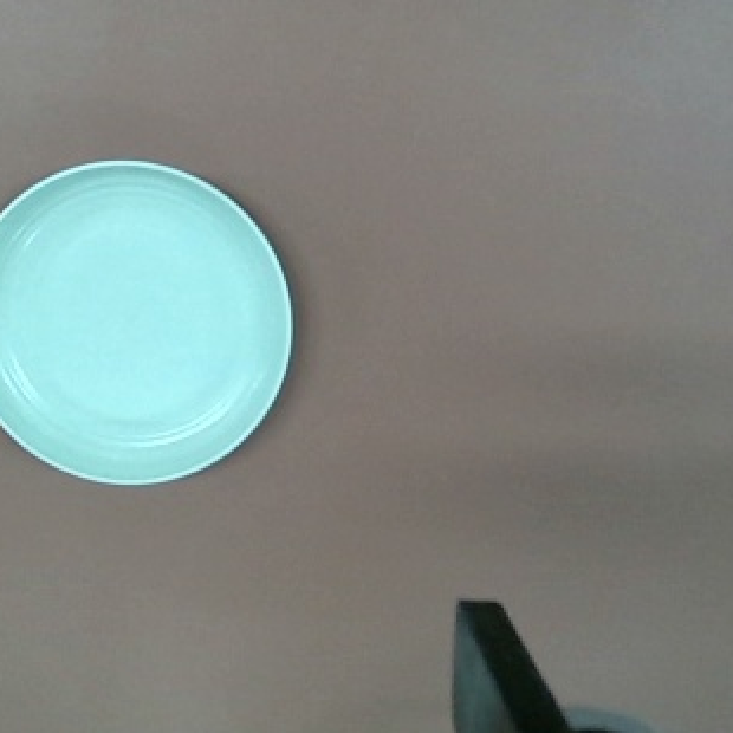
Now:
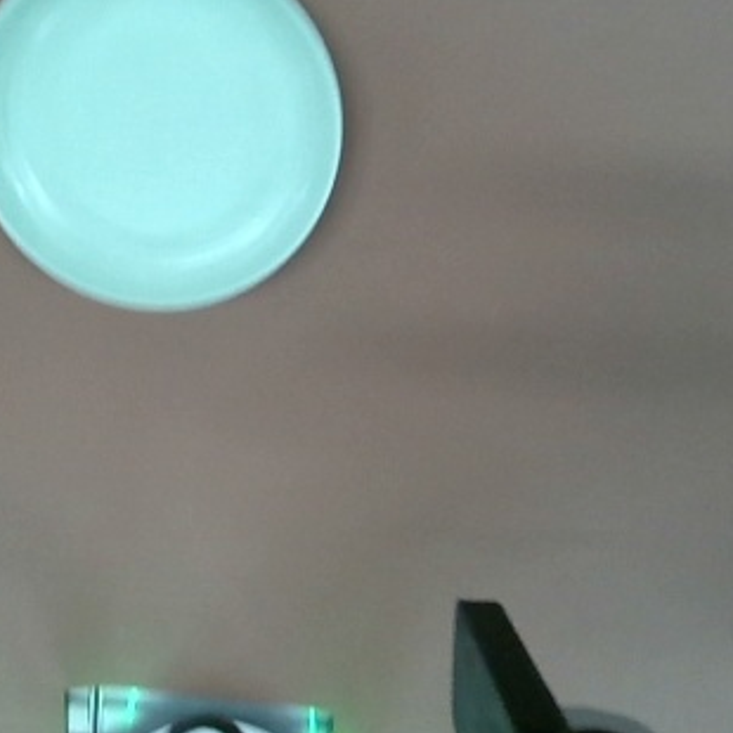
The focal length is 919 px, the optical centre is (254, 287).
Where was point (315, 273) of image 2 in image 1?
[275, 449]
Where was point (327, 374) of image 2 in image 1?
[290, 544]
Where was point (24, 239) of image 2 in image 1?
[11, 426]
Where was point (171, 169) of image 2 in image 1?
[142, 359]
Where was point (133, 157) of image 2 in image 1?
[109, 349]
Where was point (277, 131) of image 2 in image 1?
[235, 323]
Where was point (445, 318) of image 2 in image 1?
[395, 487]
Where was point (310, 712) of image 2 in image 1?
out of view
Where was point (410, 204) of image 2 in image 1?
[356, 384]
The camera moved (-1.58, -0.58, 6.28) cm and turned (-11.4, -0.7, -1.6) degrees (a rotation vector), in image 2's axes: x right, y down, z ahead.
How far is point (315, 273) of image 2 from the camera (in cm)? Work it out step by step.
In image 1: (275, 449)
Lens distortion: small
Without the rotation = (275, 449) rotated by (11.4, 0.7, 1.6) degrees = (284, 265)
Parallax in x = 284 - 315 = -31 px
Pixels from centre = 284 - 254 = 30 px
Depth = (focal length * move right - pixels from centre * move ahead) / parallax = (919 * (-1.58) - 30 * 6.28) / (-31) = (-1452.02 - 188.4) / (-31) = -1640.42 / (-31) = 52.9 cm
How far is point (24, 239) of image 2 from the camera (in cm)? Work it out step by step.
In image 1: (11, 426)
Lens distortion: small
Without the rotation = (11, 426) rotated by (11.4, 0.7, 1.6) degrees = (24, 235)
Parallax in y = 235 - 239 = -4 px, too small to triangulate
Depth by eye: about 51.5 cm
